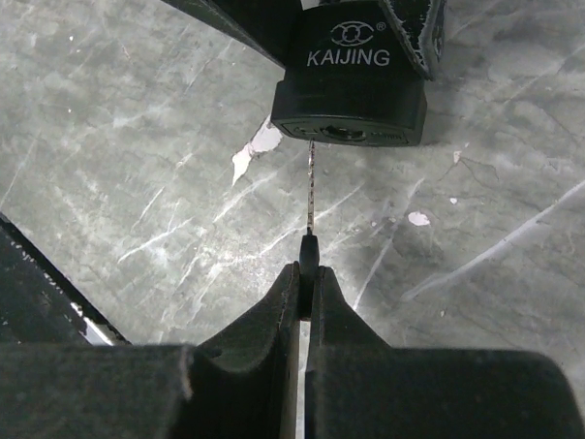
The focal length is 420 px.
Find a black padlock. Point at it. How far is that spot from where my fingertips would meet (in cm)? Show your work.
Where the fingertips would meet: pixel (309, 275), depth ≈ 14.9 cm
Black padlock: pixel (348, 101), depth ≈ 14.6 cm
Ahead = object depth − fingertip depth = 14.6 − 14.9 = -0.3 cm
Right of the fingertips ≈ 1.3 cm
Down from the fingertips ≈ -6.1 cm
Distance = √(ahead² + right² + down²) = √((-0.3)² + 1.3² + (-6.1)²) = 6.2 cm
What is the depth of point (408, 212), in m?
0.170
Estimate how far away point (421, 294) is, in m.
0.167
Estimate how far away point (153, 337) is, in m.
0.214
